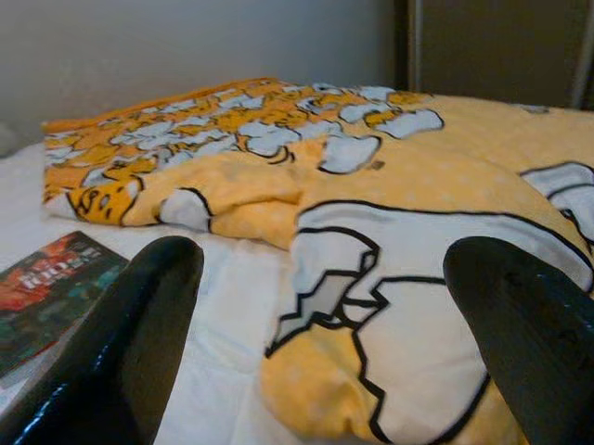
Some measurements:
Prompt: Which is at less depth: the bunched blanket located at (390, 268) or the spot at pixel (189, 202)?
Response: The bunched blanket located at (390, 268)

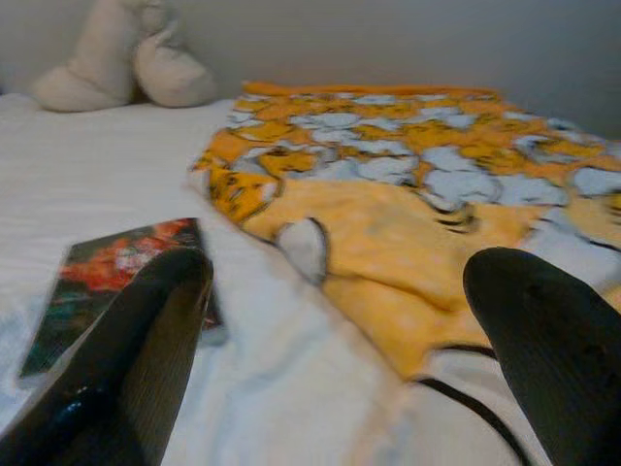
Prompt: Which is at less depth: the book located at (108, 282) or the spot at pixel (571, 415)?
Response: The spot at pixel (571, 415)

